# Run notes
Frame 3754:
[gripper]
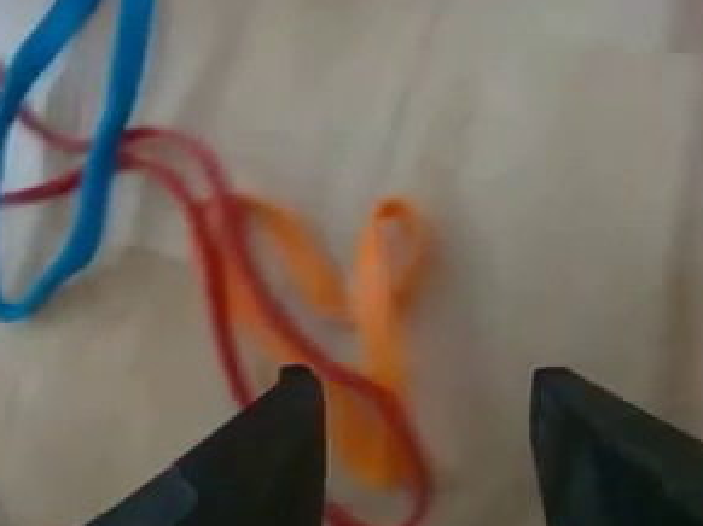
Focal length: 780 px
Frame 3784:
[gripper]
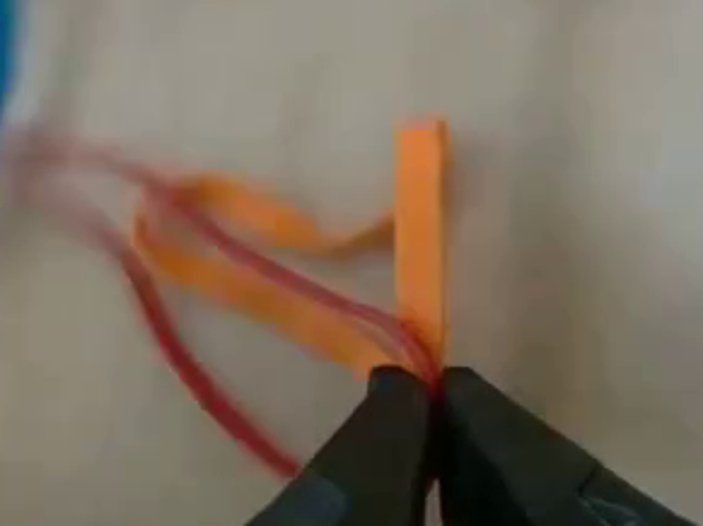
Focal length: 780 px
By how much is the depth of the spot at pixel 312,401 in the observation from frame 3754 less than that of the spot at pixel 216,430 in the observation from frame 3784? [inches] 1.4 in.
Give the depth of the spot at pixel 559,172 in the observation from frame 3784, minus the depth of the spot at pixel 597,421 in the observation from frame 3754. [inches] 1.3 in.
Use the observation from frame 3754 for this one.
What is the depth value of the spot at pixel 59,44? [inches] Approx. 6.2 in.
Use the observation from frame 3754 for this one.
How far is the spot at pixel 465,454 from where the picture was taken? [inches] Approx. 5.1 in.
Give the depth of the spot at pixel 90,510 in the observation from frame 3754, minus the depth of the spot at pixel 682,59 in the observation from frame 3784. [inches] 1.4 in.
